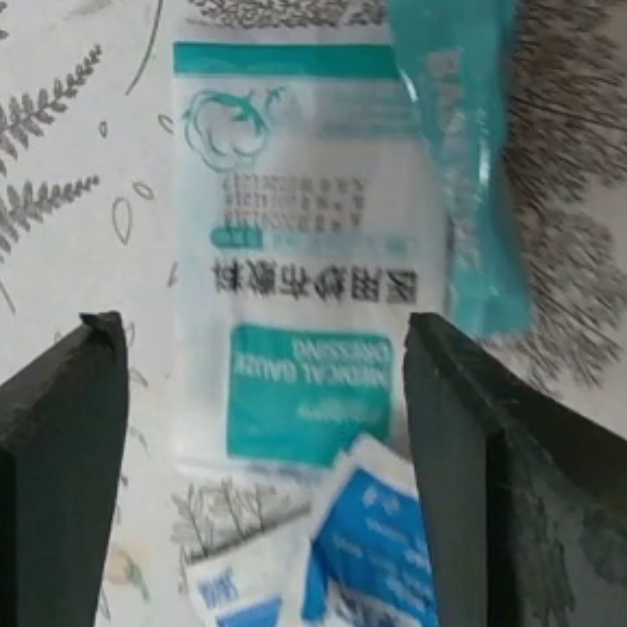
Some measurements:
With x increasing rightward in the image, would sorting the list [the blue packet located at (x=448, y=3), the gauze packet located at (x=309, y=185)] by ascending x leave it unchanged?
no
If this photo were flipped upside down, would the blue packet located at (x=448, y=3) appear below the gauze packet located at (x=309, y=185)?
yes
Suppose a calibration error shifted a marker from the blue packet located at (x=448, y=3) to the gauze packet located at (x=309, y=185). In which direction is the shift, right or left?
left
